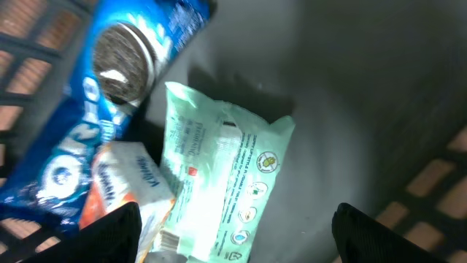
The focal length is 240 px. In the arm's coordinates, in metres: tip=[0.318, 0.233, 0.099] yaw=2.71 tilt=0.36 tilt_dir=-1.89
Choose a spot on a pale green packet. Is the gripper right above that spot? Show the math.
Pale green packet: at (218, 182)
Going straight down, the gripper lands at: (236, 182)
Gap right in the image ≈ -0.011 m
Gap up in the image ≈ 0.000 m
Image right, in the arm's axes = (cos(yaw), sin(yaw)) = (cos(2.71), sin(2.71)) = (-0.908, 0.418)
Image up, in the arm's axes = (-sin(yaw), cos(yaw)) = (-0.418, -0.908)
Move = gap right × image right + gap up × image up = -0.011 × (-0.908, 0.418) + 0.000 × (-0.418, -0.908) = (0.010, -0.005) m
New position = tip + move = (0.318, 0.233) + (0.010, -0.005) = (0.328, 0.228) m
Length of the move = √(0.010² + (-0.005)²) = 0.011 m
Lined up (within 0.02 m)? 0.011 < 0.02, so yes
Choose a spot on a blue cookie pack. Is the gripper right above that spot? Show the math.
Blue cookie pack: at (95, 109)
Going straight down, the gripper lands at: (236, 182)
Gap right in the image ≈ -0.091 m
Gap up in the image ≈ 0.041 m
Image right, in the arm's axes = (cos(yaw), sin(yaw)) = (cos(2.71), sin(2.71)) = (-0.908, 0.418)
Image up, in the arm's axes = (-sin(yaw), cos(yaw)) = (-0.418, -0.908)
Move = gap right × image right + gap up × image up = -0.091 × (-0.908, 0.418) + 0.041 × (-0.418, -0.908) = (0.065, -0.075) m
New position = tip + move = (0.318, 0.233) + (0.065, -0.075) = (0.383, 0.158) m
Length of the move = √(0.065² + (-0.075)²) = 0.099 m
Lined up (within 0.02 m)? 0.099 ≥ 0.02, so no
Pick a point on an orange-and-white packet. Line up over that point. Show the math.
Orange-and-white packet: at (120, 182)
Going straight down, the gripper lands at: (236, 182)
Gap right in the image ≈ -0.062 m
Gap up in the image ≈ 0.003 m
Image right, in the arm's axes = (cos(yaw), sin(yaw)) = (cos(2.71), sin(2.71)) = (-0.908, 0.418)
Image up, in the arm's axes = (-sin(yaw), cos(yaw)) = (-0.418, -0.908)
Move = gap right × image right + gap up × image up = -0.062 × (-0.908, 0.418) + 0.003 × (-0.418, -0.908) = (0.055, -0.029) m
New position = tip + move = (0.318, 0.233) + (0.055, -0.029) = (0.373, 0.204) m
Length of the move = √(0.055² + (-0.029)²) = 0.062 m
Already lined up (within 0.02 m)? 0.062 ≥ 0.02, so no
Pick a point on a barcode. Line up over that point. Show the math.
Barcode: at (169, 241)
Going straight down, the gripper lands at: (236, 182)
Gap right in the image ≈ -0.042 m
Gap up in the image ≈ -0.042 m
Image right, in the arm's axes = (cos(yaw), sin(yaw)) = (cos(2.71), sin(2.71)) = (-0.908, 0.418)
Image up, in the arm's axes = (-sin(yaw), cos(yaw)) = (-0.418, -0.908)
Move = gap right × image right + gap up × image up = -0.042 × (-0.908, 0.418) + (-0.042) × (-0.418, -0.908) = (0.056, 0.021) m
New position = tip + move = (0.318, 0.233) + (0.056, 0.021) = (0.374, 0.254) m
Length of the move = √(0.056² + 0.021²) = 0.060 m
Already lined up (within 0.02 m)? 0.060 ≥ 0.02, so no
